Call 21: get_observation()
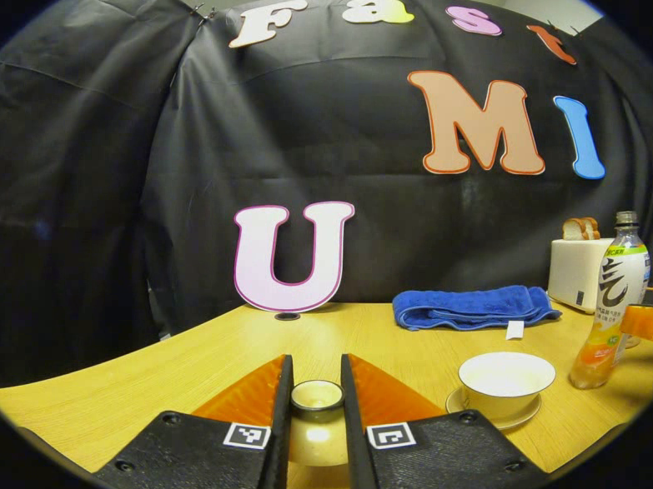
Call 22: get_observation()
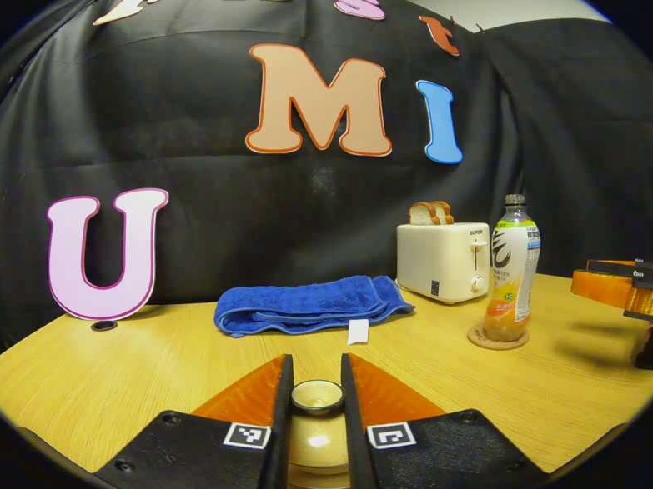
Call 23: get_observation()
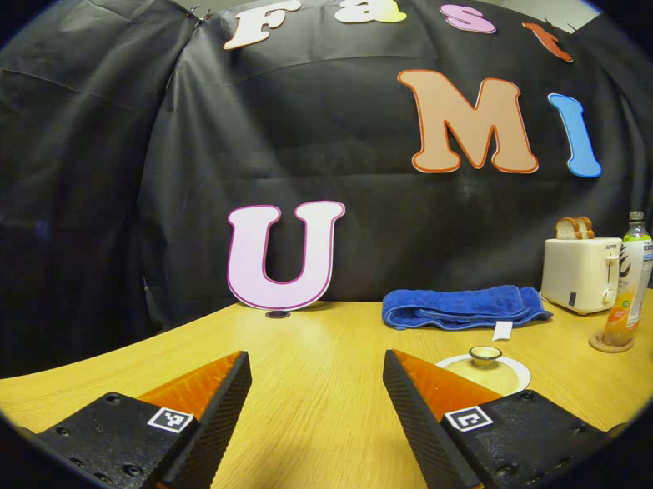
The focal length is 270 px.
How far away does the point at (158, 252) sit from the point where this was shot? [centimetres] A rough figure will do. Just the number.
73

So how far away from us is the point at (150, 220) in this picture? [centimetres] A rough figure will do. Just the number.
72

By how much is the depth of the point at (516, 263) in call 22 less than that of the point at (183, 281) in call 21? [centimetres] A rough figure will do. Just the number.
45

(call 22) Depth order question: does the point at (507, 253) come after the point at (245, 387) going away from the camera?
Yes

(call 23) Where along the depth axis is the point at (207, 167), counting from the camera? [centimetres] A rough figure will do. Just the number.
78

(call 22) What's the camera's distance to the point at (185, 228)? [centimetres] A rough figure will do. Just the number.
59

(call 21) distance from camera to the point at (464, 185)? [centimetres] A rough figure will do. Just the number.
65

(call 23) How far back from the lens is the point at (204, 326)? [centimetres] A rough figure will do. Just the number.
51

